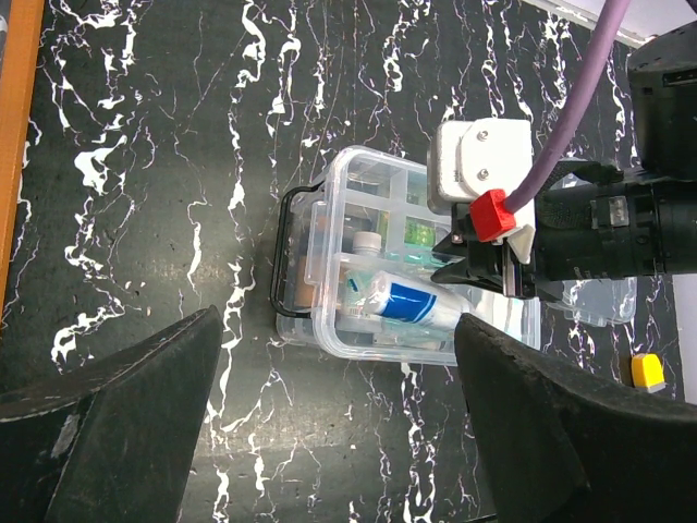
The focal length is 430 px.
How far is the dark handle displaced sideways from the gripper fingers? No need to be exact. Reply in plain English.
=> It's 6 cm left.
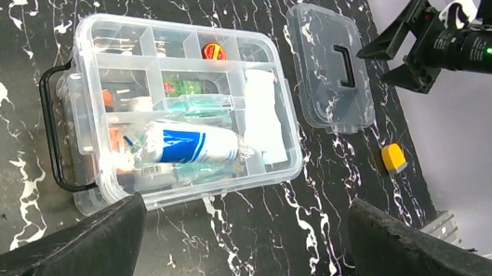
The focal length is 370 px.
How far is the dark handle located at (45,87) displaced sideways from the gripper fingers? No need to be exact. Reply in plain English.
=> It's 17 cm left.
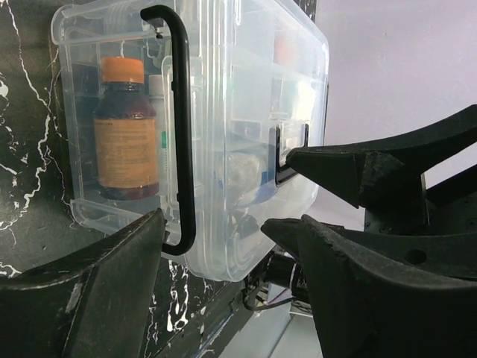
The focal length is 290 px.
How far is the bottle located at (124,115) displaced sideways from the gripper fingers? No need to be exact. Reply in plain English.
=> It's 7 cm left.
